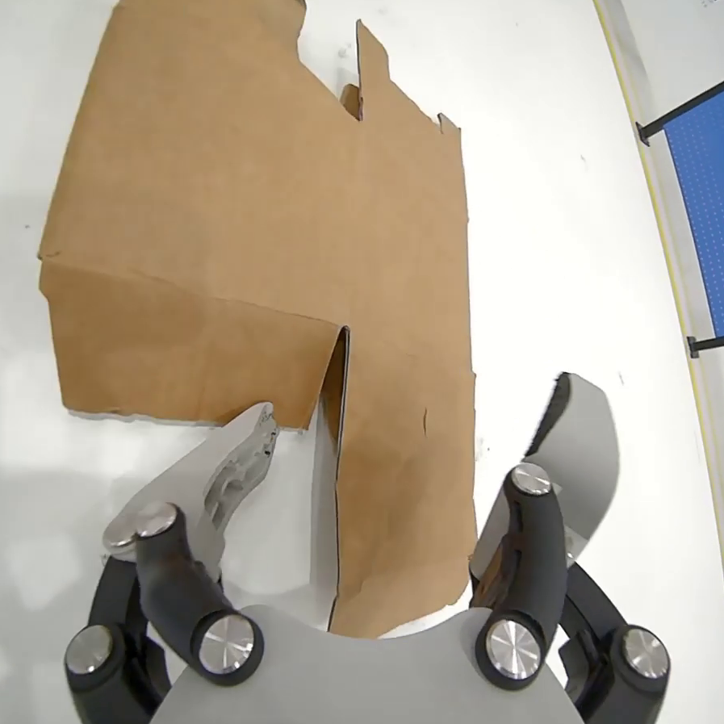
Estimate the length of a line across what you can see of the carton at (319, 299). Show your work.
Real size ≈ 16.2 cm
Opposite edges: (49, 305), (469, 297)
Apparent size = √((469 - 49)² + (305 - 297)²) = 420 px
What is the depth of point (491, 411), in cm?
20.1
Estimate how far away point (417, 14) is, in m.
0.216
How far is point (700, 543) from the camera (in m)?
0.333
